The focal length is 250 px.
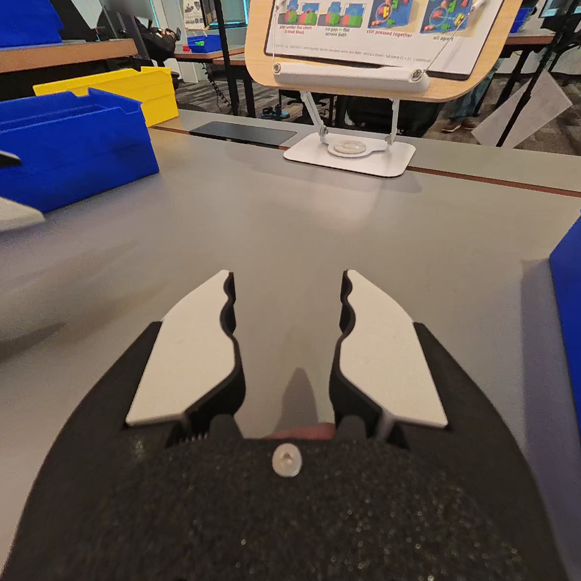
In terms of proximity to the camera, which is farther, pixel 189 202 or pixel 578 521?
pixel 189 202

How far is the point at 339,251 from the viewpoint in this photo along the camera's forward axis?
0.934 ft

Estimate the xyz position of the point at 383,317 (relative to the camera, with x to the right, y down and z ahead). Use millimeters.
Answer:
(35, 10, 93)

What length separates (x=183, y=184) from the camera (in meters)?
0.412

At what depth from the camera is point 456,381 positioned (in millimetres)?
69

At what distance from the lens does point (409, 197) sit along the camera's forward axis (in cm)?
36.2

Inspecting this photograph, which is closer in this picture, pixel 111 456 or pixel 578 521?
pixel 111 456

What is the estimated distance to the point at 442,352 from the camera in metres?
0.078

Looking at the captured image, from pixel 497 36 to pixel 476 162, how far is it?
0.200 m

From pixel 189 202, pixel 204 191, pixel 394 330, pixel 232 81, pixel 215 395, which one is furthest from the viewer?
pixel 232 81

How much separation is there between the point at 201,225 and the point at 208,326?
276mm

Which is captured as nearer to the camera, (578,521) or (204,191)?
(578,521)

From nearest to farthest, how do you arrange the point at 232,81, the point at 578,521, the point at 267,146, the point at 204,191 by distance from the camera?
1. the point at 578,521
2. the point at 204,191
3. the point at 267,146
4. the point at 232,81

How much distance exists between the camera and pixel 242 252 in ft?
0.947

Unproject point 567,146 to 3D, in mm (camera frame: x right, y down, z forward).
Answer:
(2581, -1344, 2292)

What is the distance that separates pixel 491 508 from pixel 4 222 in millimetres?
255

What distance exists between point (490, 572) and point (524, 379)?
0.664 feet

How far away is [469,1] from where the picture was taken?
27.1 centimetres

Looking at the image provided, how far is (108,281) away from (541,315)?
0.419 metres

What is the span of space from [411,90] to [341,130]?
12.01 inches

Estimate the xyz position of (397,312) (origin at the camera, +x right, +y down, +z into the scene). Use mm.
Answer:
(41, 9, 95)

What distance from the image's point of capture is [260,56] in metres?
0.375

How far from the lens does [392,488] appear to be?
4.5 centimetres
